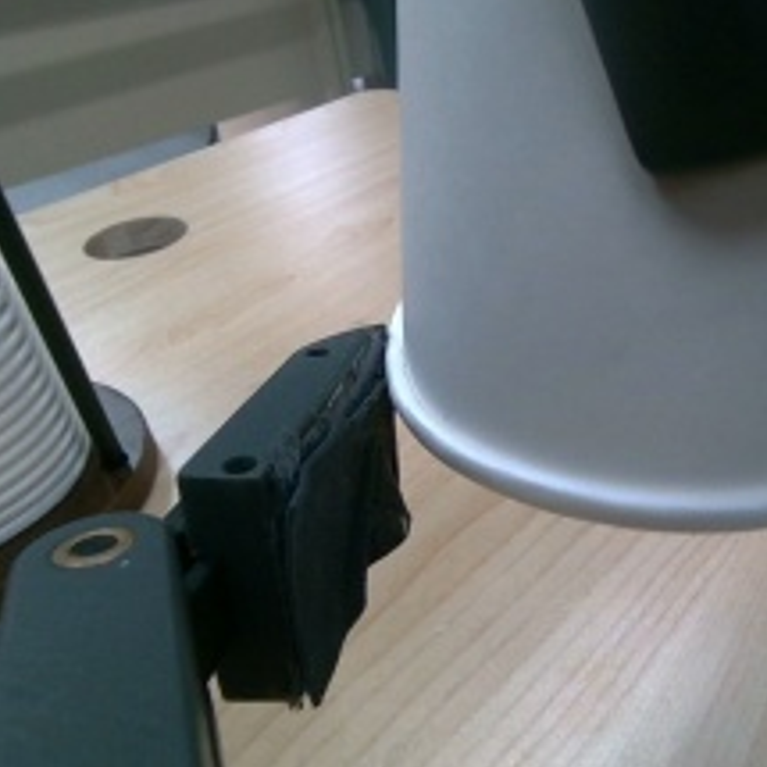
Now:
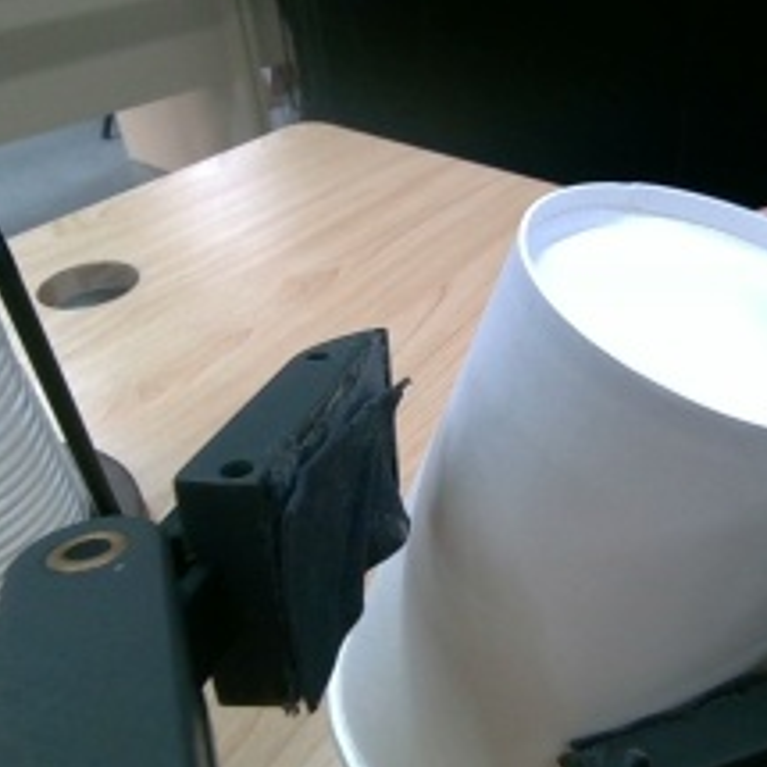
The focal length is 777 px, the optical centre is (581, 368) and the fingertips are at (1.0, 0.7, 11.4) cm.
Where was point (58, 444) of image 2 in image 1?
[46, 367]
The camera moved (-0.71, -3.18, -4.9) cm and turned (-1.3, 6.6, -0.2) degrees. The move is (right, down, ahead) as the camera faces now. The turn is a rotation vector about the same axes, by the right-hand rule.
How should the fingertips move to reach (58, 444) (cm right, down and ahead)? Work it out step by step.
Match in image 1: (46, 367)
Lens distortion: small
With the camera's turn undone = (46, 367) rotated by (1.3, -6.6, 0.2) degrees = (-98, 346)
Disparity in x = -98 - 58 = -156 px
Pixels from centre = -98 - 581 = -679 px
Depth = (focal length * move right - pixels from centre * move ahead) / disparity = (777 * (-0.71) - (-679) * (-4.9)) / (-156) = (-551.67 - 3327.1) / (-156) = -3878.77 / (-156) = 24.9 cm
Right of the camera ~ -16.9 cm
Down from the camera ~ 2.5 cm
From the fingertips = (right, down, depth) - fingertips = (-16.9, 2.5, 24.9) - (1.0, 0.7, 11.4) = (-17.9, 1.8, 13.5) cm
If I closed now, would that point be between the fingertips? no
